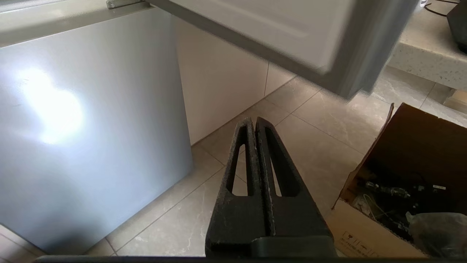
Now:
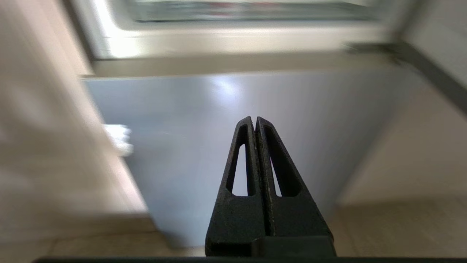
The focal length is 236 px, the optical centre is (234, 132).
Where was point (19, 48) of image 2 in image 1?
out of view
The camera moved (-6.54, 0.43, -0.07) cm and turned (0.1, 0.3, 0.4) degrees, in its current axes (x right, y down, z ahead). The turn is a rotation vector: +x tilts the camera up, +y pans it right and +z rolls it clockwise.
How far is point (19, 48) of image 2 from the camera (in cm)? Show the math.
Match in image 1: out of view, so can't triangulate
Depth ≈ 42.0 cm
